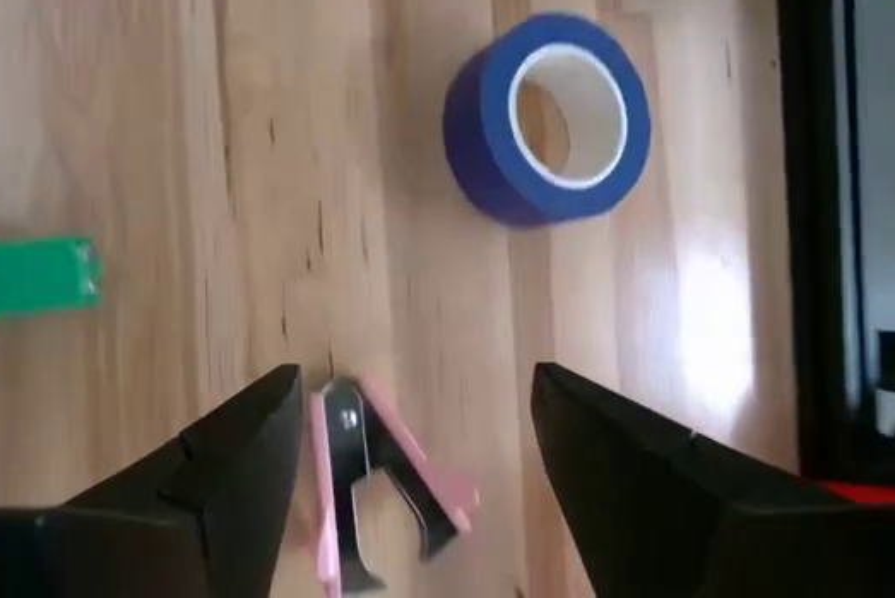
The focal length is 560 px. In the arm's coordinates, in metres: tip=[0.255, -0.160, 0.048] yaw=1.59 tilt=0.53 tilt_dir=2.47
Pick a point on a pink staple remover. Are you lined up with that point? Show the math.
Pink staple remover: at (365, 442)
Spot straight below the gripper: (339, 363)
Offset right in the image ≈ 0.005 m
Offset up in the image ≈ -0.021 m
Image right, in the arm's axes = (cos(yaw), sin(yaw)) = (cos(1.59), sin(1.59)) = (-0.019, 1.000)
Image up, in the arm's axes = (-sin(yaw), cos(yaw)) = (-1.000, -0.019)
Move = offset right × image right + offset up × image up = 0.005 × (-0.019, 1.000) + (-0.021) × (-1.000, -0.019) = (0.021, 0.005) m
Goal = tip + move = (0.255, -0.160) + (0.021, 0.005) = (0.276, -0.155) m
Distance to move = √(0.021² + 0.005²) = 0.022 m
Lined up (within 0.02 m)? 0.022 ≥ 0.02, so no
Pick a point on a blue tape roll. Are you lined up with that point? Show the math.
Blue tape roll: at (558, 52)
Spot straight below the gripper: (339, 363)
Offset right in the image ≈ 0.059 m
Offset up in the image ≈ 0.093 m
Image right, in the arm's axes = (cos(yaw), sin(yaw)) = (cos(1.59), sin(1.59)) = (-0.019, 1.000)
Image up, in the arm's axes = (-sin(yaw), cos(yaw)) = (-1.000, -0.019)
Move = offset right × image right + offset up × image up = 0.059 × (-0.019, 1.000) + 0.093 × (-1.000, -0.019) = (-0.094, 0.057) m
Goal = tip + move = (0.255, -0.160) + (-0.094, 0.057) = (0.161, -0.103) m
Distance to move = √((-0.094)² + 0.057²) = 0.110 m
Lined up (within 0.02 m)? 0.110 ≥ 0.02, so no
